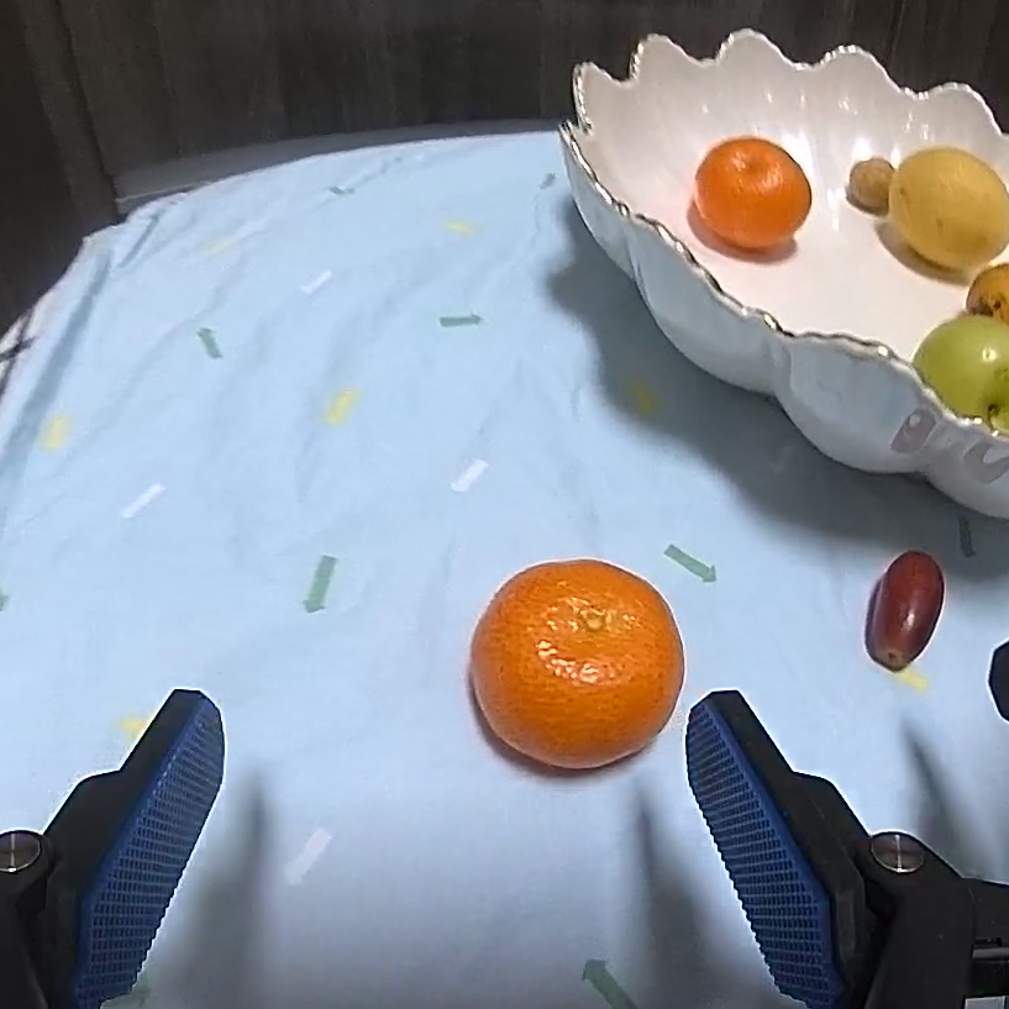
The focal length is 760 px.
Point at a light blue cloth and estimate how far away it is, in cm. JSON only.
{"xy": [266, 403], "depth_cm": 23.5}
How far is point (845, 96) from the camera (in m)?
0.303
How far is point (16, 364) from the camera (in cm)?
25.7
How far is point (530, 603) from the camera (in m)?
0.153
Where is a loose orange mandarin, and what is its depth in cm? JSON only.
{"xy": [577, 665], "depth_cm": 14.4}
